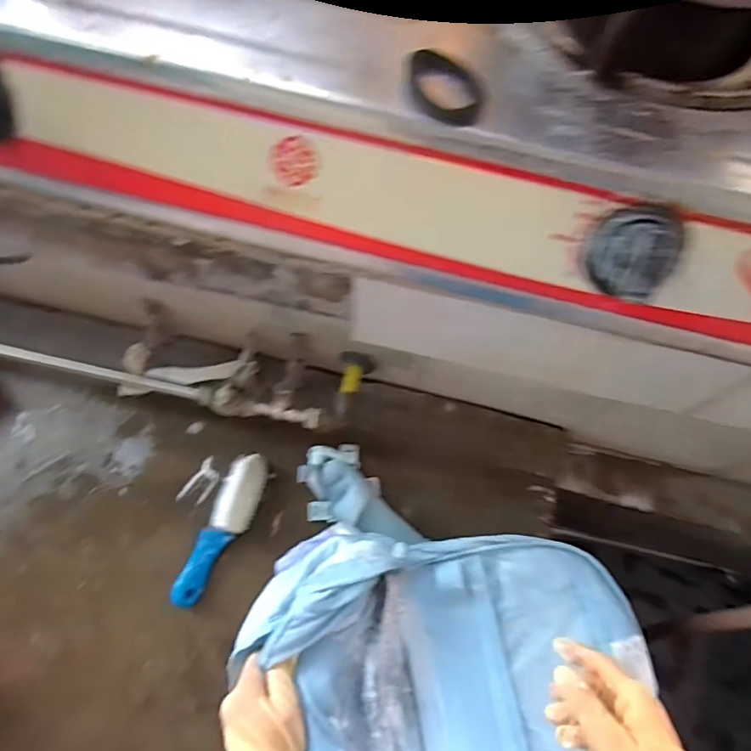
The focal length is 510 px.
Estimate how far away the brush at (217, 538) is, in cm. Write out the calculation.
Edges: (259, 454), (185, 609)
Physical size across the view: about 18.8 cm
Apparent size = sqrt((259 - 185)^2 + (609 - 454)^2) = 172 px
Depth = focal length * physical size / apparent size = 510 * 18.8 / 172 = 55.7 cm
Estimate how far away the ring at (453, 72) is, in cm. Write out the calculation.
Edges: (444, 55), (444, 124)
Physical size across the view: about 4.0 cm
Apparent size = 124 - 55 = 69 px
Depth = focal length * physical size / apparent size = 510 * 4.0 / 69 = 29.6 cm
